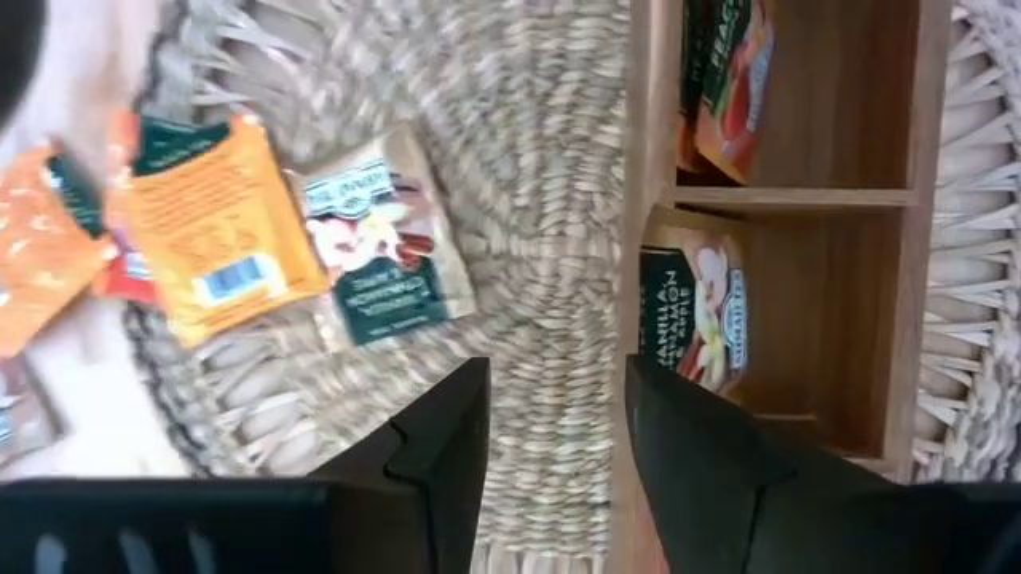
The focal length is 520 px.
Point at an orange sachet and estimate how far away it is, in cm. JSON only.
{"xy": [208, 208], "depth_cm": 19.9}
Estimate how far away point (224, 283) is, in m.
0.201
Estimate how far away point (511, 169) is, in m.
0.198
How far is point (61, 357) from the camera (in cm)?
22.6
